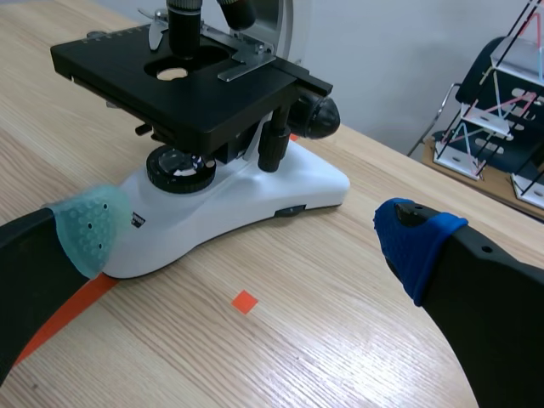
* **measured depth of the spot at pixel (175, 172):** 30.9 cm
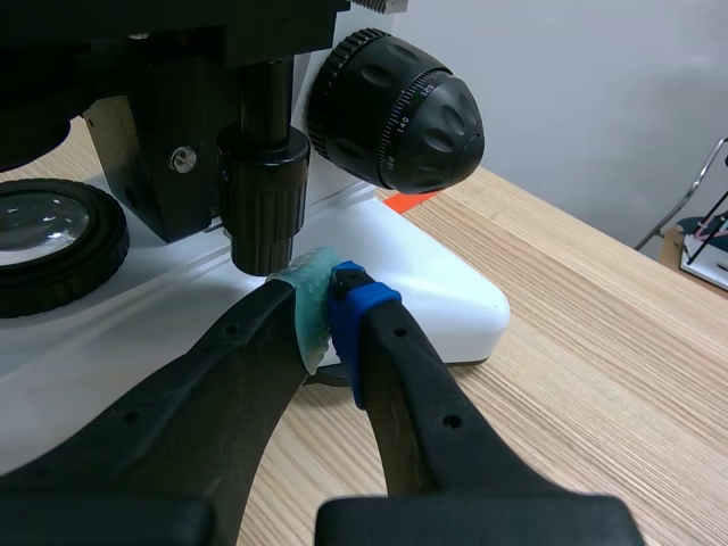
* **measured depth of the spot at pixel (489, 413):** 22.7 cm
